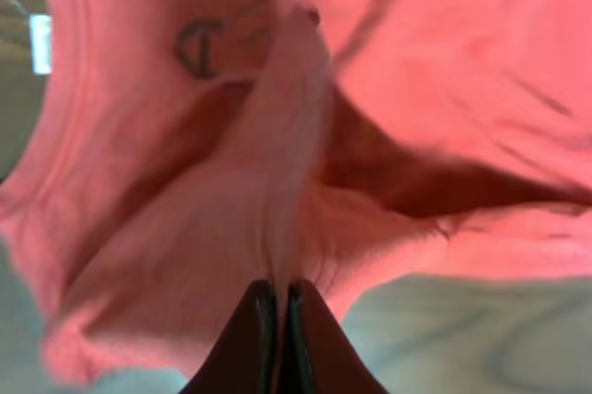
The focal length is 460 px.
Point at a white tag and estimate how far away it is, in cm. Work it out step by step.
Pixel: (41, 20)
Opposite edges: (39, 14), (42, 74)
Apparent size = sqrt((42 - 39)^2 + (74 - 14)^2) = 60 px
True size: about 3.4 cm
Distance from the camera = focal length * true size / apparent size = 460 * 3.4 / 60 = 26.1 cm
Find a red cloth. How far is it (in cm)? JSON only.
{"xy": [486, 142], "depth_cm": 30.9}
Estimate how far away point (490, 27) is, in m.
0.302
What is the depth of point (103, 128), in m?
0.264
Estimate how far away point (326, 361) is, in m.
0.062
